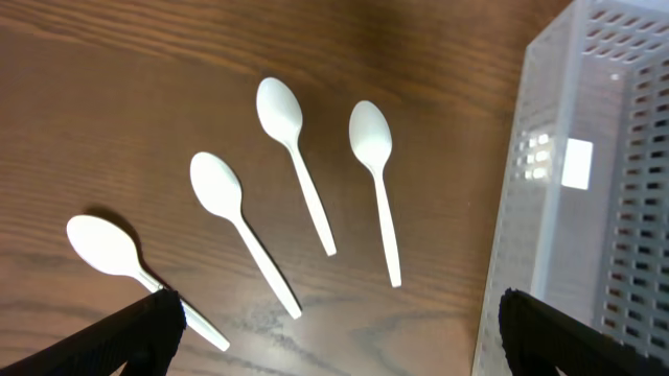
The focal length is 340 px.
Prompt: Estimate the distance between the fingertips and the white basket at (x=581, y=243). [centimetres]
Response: 31.5 centimetres

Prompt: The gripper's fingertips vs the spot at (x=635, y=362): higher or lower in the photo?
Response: higher

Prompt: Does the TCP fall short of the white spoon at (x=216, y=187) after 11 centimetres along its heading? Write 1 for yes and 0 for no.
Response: 1

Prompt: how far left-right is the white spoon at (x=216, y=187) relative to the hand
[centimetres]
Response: left by 10.5 centimetres

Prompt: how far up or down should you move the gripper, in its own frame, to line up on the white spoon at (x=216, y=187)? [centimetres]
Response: down by 5.9 centimetres

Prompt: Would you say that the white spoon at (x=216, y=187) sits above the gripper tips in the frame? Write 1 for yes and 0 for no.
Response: 1

